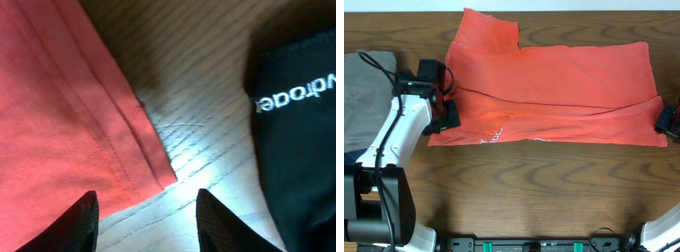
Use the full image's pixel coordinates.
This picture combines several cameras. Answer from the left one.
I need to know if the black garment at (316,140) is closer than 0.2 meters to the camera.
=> yes
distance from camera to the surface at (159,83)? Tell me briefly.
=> About 0.116 meters from the camera.
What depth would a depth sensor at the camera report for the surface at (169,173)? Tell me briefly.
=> Estimated at 0.139 meters.
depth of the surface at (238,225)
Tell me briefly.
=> The depth is 0.067 meters.
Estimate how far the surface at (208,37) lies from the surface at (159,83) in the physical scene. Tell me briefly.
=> My estimate is 0.032 meters.
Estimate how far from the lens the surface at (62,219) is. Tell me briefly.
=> About 0.066 meters.
